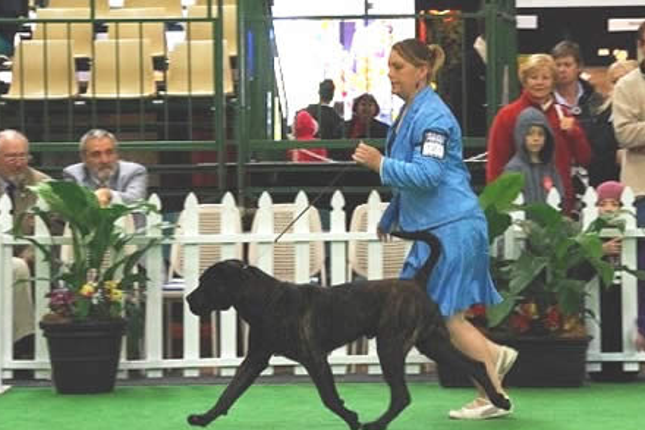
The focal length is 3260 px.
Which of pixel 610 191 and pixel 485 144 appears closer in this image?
pixel 610 191

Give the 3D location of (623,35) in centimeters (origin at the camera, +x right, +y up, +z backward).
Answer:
(238, 141, -2576)

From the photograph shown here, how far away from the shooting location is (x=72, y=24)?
2015cm

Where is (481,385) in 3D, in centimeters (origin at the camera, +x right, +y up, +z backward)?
(63, -67, -1283)

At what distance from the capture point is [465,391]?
14.8 metres

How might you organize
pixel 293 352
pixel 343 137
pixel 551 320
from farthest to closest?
1. pixel 343 137
2. pixel 551 320
3. pixel 293 352

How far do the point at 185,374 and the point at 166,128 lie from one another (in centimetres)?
295

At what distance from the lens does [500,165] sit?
619 inches

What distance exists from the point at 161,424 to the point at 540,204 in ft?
8.53

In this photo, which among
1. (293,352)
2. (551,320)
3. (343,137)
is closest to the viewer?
(293,352)

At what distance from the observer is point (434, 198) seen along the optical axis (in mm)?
12773

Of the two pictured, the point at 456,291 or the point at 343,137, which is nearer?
the point at 456,291

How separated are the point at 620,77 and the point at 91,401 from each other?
14.3 feet

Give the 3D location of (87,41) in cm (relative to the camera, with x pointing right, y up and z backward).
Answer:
(-148, 109, -2054)

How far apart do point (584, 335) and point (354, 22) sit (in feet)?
21.9

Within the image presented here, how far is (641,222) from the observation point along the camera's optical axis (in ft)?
51.6

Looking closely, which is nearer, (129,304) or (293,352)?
(293,352)

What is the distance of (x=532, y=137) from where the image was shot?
15383mm

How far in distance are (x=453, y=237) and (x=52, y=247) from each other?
3194 mm

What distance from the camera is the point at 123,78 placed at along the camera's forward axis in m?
19.1

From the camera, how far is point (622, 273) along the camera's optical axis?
15446 millimetres

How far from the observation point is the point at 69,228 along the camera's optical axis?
50.2 feet

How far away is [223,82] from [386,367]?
618 cm
